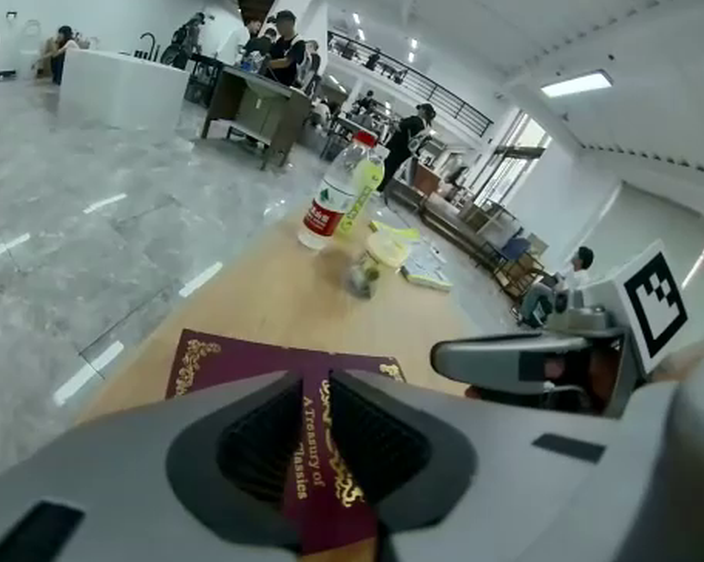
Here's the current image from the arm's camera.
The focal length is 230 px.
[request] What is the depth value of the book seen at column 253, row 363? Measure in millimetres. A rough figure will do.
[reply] 172 mm
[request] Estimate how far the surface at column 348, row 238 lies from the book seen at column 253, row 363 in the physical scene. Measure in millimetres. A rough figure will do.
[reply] 426 mm
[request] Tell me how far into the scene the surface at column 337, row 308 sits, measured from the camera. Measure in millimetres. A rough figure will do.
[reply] 353 mm
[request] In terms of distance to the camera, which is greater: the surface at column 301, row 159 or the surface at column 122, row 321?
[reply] the surface at column 301, row 159
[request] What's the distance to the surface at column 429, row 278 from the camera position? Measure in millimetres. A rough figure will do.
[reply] 602 mm
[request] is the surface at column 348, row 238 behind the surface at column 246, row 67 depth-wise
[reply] no
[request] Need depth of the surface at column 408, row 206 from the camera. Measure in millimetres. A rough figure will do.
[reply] 3853 mm
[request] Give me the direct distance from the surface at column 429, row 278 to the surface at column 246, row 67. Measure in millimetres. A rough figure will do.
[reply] 2226 mm
